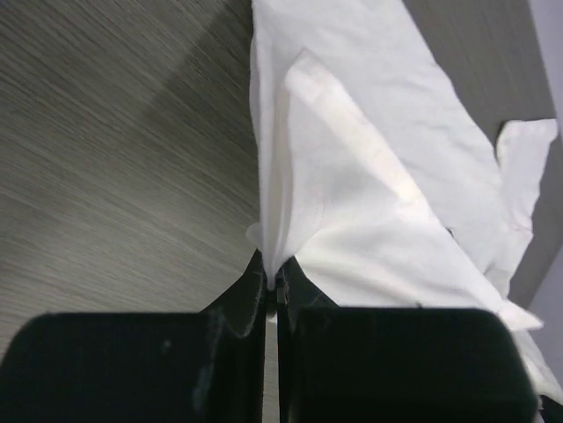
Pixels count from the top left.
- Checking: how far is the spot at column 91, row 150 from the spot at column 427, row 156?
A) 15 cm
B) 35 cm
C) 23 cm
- B
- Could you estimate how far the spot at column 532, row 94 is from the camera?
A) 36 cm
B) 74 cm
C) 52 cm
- C
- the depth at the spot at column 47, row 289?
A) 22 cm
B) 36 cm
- A
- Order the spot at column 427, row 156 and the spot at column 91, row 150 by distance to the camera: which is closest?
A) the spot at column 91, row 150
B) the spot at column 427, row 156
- A
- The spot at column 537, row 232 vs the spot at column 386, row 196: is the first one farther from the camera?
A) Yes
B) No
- A
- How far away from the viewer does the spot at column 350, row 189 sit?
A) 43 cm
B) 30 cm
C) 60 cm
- B
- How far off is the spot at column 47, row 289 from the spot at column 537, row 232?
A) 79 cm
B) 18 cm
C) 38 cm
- A
